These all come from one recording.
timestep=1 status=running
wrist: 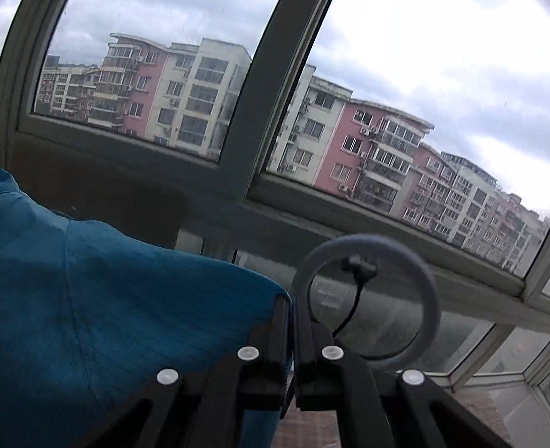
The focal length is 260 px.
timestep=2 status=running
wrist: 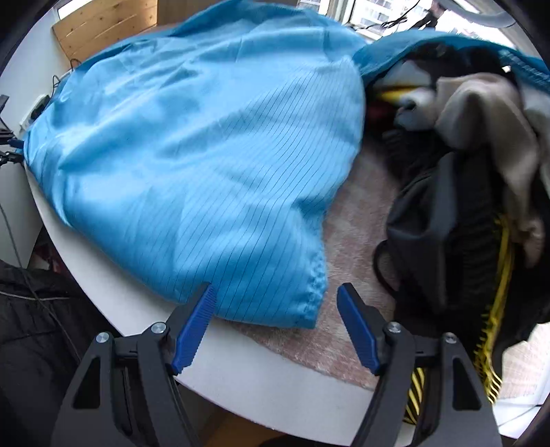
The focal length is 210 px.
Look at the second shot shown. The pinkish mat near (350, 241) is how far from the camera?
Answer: approx. 164 mm
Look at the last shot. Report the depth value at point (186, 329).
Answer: approx. 72 mm
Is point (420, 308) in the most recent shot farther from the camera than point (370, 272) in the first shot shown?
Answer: no
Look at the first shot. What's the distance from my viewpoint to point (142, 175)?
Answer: approx. 411 mm
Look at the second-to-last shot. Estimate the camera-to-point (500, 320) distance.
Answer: approx. 462 mm
